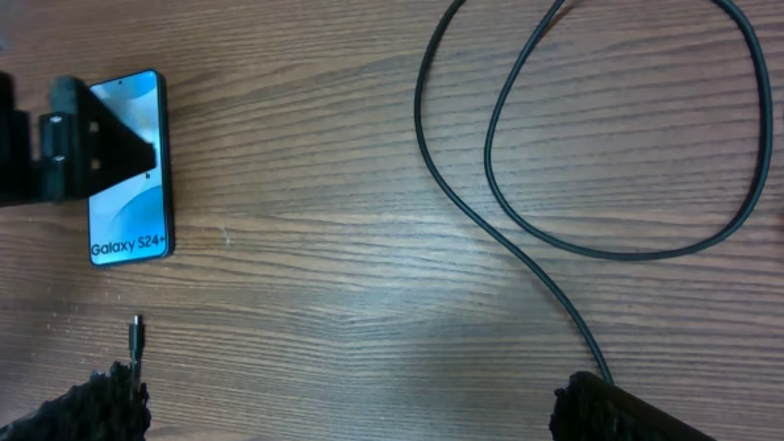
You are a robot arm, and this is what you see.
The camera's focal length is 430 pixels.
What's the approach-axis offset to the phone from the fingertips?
approximately 247 millimetres

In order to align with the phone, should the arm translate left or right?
left

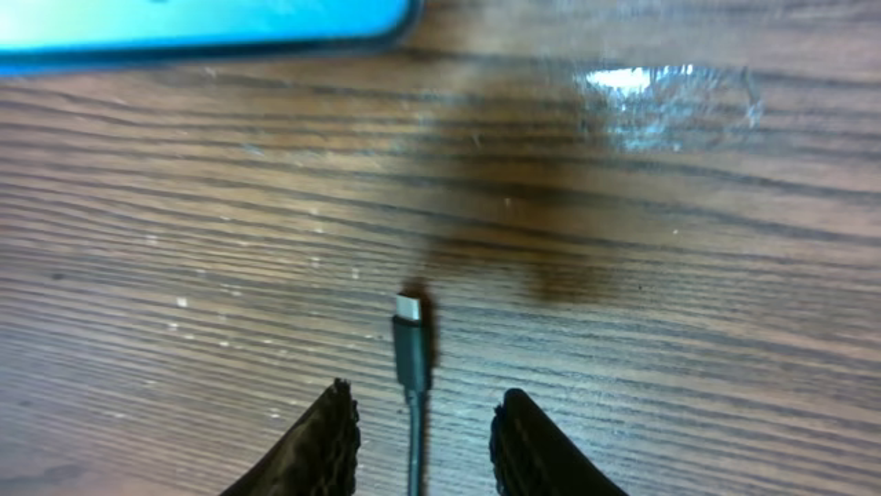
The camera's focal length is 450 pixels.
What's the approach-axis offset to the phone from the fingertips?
approximately 74 millimetres

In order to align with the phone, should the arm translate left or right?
left

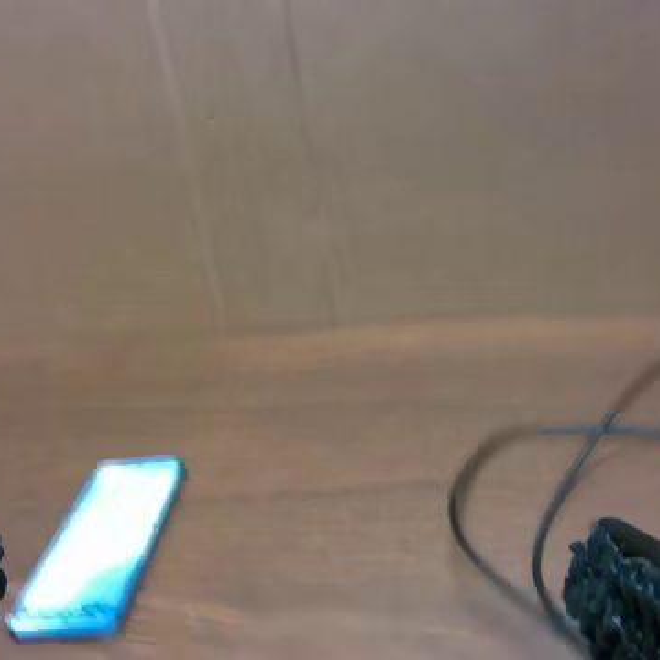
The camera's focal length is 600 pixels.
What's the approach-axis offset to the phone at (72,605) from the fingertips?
approximately 192 millimetres

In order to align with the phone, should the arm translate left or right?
left

